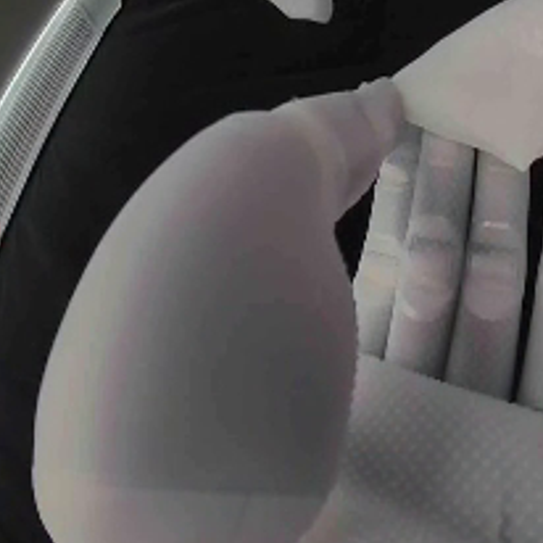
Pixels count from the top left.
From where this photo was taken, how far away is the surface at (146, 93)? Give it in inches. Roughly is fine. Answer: 40in
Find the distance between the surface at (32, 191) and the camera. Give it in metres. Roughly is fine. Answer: 1.13m
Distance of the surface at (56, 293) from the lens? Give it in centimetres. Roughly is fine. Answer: 90cm
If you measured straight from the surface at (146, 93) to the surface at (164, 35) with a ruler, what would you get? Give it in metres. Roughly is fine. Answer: 0.23m
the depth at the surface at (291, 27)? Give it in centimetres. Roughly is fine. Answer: 84cm
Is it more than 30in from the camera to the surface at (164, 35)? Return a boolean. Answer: True
